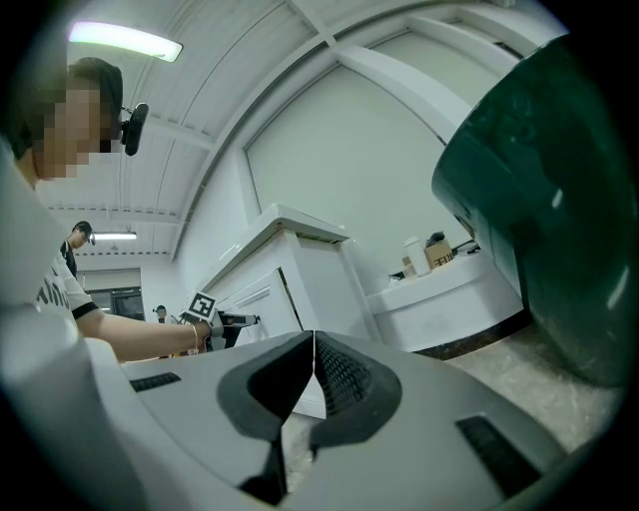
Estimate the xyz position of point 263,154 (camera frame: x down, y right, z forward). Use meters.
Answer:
(-1.160, -0.603, 1.431)

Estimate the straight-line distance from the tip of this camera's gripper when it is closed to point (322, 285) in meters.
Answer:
0.374

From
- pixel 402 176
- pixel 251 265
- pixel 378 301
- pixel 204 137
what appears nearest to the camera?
pixel 251 265

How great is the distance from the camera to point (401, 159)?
2.514 ft

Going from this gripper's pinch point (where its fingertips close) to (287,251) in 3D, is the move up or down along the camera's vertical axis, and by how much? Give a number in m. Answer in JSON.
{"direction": "up", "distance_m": 0.072}

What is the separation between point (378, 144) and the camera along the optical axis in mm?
829

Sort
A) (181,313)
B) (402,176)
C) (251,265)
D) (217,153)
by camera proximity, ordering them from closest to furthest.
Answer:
1. (181,313)
2. (251,265)
3. (402,176)
4. (217,153)

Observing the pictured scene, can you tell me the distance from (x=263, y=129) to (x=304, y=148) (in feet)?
2.823

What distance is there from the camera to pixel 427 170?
695 millimetres

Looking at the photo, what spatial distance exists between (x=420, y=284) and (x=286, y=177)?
1306 mm

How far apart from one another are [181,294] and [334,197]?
4.705 m

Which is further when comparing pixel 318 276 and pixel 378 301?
pixel 378 301

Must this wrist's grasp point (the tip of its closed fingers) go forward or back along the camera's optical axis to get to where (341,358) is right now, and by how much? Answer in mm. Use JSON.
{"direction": "back", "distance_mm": 31}

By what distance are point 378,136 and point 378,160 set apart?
0.647ft

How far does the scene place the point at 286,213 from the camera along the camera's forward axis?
1.198ft

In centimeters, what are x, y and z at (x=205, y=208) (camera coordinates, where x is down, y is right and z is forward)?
(-77.2, -171.5, 193.9)

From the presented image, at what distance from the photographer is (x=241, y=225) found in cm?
130.5

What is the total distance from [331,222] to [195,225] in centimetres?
262.4

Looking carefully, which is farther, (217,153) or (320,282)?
(217,153)

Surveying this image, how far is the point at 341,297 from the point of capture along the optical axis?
56.3 cm

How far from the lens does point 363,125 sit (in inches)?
34.07

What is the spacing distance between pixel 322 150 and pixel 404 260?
3.333 feet

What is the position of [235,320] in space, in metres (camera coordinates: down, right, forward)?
(0.167, -0.220, 0.358)

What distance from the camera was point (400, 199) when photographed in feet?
2.602

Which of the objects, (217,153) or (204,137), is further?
(217,153)

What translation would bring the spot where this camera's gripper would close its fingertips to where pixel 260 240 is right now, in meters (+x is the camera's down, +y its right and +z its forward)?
(-0.105, -0.154, 0.301)

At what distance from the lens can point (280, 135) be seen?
1.299 metres
